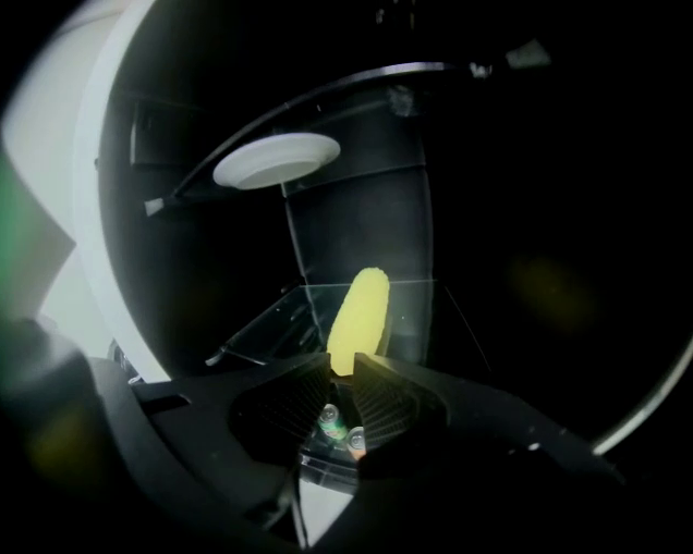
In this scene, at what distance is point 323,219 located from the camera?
32.7 cm

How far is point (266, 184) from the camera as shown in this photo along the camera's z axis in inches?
8.60

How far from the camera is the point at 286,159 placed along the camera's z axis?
0.16m

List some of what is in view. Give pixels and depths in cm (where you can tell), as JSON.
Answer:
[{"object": "white plate", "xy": [277, 160], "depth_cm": 15.7}, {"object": "corn", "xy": [359, 319]}, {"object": "glass shelf", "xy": [270, 325]}]

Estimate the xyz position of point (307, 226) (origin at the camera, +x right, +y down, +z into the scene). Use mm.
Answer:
(-84, -109, 343)

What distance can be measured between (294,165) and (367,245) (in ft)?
0.63

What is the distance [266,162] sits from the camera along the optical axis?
15.4cm

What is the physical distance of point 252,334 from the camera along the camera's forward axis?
241 mm

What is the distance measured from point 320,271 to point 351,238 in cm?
10.4

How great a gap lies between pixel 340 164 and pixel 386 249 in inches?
7.30

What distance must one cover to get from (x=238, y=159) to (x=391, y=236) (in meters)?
0.27

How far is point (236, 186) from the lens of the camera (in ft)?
0.62

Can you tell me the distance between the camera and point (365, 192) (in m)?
0.28

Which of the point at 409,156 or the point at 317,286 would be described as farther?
the point at 317,286

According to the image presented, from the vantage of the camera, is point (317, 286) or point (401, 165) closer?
point (401, 165)

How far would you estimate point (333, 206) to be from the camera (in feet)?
1.02

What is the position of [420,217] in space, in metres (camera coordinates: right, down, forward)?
(0.131, -0.107, 0.270)
